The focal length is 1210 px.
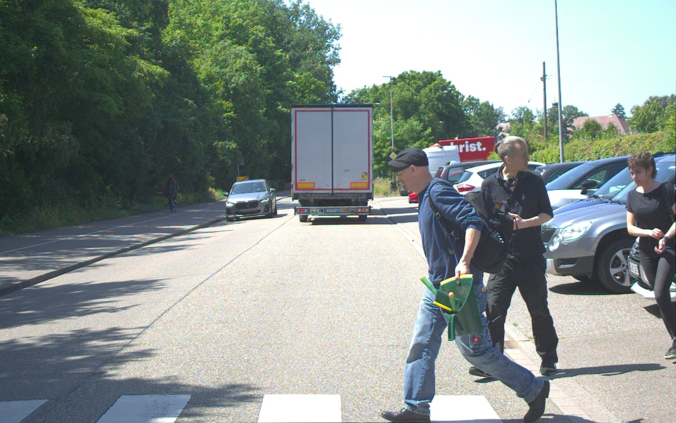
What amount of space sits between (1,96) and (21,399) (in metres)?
28.5

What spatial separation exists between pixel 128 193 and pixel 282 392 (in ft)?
151

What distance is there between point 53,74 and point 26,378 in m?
30.6

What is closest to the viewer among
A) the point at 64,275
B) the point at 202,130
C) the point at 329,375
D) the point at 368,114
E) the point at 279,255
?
the point at 329,375

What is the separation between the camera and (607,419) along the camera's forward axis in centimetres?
777

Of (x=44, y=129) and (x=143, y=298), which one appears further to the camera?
(x=44, y=129)

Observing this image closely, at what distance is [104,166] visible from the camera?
4875 cm

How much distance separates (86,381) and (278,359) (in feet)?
5.52

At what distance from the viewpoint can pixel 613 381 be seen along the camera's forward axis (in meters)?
9.05

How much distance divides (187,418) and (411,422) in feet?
4.89

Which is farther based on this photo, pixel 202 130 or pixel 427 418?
pixel 202 130

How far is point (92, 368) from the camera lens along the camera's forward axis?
1001 cm

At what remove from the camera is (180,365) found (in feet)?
33.0

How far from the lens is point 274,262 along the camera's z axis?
21241mm

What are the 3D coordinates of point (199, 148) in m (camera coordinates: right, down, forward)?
(-7.67, -3.29, 67.90)

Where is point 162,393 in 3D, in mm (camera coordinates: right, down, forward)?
(-1259, 1343, 8762)

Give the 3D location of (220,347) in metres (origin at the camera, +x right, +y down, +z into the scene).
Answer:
(-1.05, 1.27, 11.00)

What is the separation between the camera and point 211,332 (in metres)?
12.1

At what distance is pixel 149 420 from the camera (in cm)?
782

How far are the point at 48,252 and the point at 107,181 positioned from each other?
23278 millimetres

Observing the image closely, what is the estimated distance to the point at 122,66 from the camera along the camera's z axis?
2025 inches

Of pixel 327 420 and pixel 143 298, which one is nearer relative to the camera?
pixel 327 420

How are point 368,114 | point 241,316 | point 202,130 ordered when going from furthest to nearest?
point 202,130
point 368,114
point 241,316
